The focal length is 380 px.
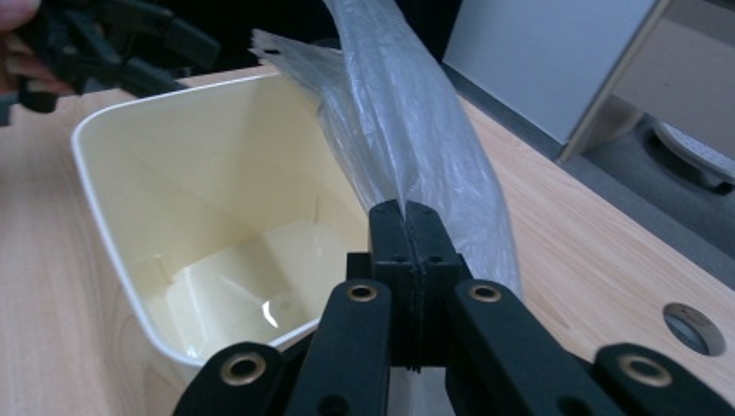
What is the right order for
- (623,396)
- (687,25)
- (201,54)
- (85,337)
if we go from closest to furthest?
(623,396)
(85,337)
(201,54)
(687,25)

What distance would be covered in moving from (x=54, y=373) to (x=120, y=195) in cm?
12.3

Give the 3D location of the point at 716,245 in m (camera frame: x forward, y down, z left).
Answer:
(1.296, 0.130, -1.212)

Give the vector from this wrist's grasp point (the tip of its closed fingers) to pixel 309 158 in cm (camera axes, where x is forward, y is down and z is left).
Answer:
(18.6, -4.5, 5.4)

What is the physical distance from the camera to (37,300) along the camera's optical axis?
0.259 m

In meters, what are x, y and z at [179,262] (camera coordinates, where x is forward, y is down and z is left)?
(0.279, 0.041, 0.139)

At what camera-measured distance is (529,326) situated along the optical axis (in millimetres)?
60

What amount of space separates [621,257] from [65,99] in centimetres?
61.3

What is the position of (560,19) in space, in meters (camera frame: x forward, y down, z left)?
(1.317, -0.661, -0.684)

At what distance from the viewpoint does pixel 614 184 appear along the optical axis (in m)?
1.460

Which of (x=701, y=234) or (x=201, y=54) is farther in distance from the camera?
(x=701, y=234)

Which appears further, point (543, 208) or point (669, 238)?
point (669, 238)

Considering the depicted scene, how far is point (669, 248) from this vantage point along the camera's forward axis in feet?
1.281

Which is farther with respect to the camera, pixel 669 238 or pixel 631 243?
pixel 669 238

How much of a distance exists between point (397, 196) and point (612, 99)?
1.587m

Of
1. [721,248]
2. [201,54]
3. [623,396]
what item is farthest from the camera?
[721,248]

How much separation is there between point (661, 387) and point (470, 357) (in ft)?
0.084

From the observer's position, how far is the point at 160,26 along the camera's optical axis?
0.310 m

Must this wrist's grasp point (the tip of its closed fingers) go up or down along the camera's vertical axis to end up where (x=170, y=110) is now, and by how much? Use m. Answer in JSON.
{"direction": "up", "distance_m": 0.061}

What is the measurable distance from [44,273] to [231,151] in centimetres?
17.0

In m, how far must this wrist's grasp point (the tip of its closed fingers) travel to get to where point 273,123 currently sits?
0.178

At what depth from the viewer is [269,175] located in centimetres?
28.8

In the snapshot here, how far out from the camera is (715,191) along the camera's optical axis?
151.3 centimetres

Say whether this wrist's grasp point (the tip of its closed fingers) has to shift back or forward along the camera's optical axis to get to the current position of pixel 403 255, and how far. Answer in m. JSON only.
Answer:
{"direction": "back", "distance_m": 0.030}

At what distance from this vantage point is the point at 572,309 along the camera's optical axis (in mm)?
320

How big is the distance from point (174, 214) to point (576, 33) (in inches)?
58.28

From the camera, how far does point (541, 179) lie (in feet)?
1.450
